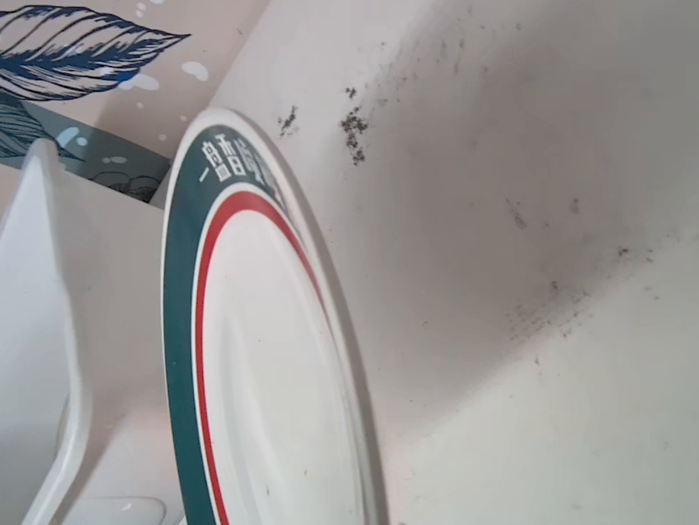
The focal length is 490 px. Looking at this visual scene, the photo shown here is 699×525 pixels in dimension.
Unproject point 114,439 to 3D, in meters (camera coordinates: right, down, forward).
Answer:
(-0.150, 0.107, 0.320)

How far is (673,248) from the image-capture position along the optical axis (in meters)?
0.214

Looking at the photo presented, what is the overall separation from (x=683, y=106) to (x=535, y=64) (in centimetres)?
8.7

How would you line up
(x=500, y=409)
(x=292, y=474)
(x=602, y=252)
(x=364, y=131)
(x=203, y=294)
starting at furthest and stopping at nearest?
(x=364, y=131) > (x=500, y=409) > (x=602, y=252) > (x=203, y=294) > (x=292, y=474)

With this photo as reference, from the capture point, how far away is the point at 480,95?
0.307 meters

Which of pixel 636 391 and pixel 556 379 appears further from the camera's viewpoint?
pixel 556 379

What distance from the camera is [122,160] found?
613 millimetres

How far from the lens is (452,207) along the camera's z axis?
0.307 m

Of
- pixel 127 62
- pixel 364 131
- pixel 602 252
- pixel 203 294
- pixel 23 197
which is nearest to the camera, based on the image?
pixel 203 294

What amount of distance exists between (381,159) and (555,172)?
0.135 m

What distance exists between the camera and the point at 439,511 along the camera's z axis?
0.273 meters

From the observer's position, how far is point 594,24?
26.2 cm

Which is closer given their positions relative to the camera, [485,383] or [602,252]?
[602,252]

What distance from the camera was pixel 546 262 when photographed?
0.256 m

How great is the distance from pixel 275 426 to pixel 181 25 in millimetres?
480

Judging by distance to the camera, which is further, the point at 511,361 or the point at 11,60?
the point at 11,60

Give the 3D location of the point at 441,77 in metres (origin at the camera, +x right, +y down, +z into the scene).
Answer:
(0.064, -0.117, 0.333)

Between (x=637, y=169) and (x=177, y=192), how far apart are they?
213 millimetres

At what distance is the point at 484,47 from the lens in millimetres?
312

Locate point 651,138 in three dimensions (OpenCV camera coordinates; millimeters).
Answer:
(149, -57, 230)

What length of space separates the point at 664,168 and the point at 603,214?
33 millimetres

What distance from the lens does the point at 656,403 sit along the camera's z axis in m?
0.207

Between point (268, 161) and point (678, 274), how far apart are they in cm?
19.4
